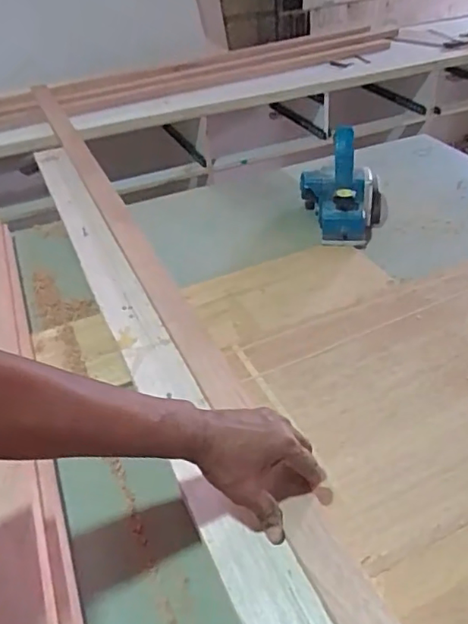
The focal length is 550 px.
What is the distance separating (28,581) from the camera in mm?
485

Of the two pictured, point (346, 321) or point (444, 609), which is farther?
point (346, 321)

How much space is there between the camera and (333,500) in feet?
1.908

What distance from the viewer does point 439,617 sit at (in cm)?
47.6

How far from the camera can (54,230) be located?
114.0 centimetres

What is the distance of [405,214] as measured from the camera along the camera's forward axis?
1059 millimetres

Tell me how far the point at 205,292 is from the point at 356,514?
0.450 metres

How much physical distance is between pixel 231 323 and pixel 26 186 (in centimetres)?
168.8

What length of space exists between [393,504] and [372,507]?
22 mm

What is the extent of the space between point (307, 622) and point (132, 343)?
0.443m

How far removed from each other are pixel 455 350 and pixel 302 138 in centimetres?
177.4

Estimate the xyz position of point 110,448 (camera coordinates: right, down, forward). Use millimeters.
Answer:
(-100, 112, 467)

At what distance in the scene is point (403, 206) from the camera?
3.569 ft

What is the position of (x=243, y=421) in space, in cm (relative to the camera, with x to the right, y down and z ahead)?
(1.0, 10.5, 52.6)

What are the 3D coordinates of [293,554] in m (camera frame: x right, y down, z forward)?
(0.058, 0.230, 0.518)

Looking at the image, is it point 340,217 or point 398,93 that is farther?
point 398,93

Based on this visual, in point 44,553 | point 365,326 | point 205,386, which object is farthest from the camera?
point 365,326

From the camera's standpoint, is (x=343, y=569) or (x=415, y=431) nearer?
(x=343, y=569)

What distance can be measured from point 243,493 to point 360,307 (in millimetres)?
411

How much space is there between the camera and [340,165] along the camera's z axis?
106.3 centimetres

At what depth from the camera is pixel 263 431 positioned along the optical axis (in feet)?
1.711

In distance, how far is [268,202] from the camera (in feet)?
3.967

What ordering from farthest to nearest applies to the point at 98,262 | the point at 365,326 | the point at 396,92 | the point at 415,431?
the point at 396,92 > the point at 98,262 > the point at 365,326 > the point at 415,431
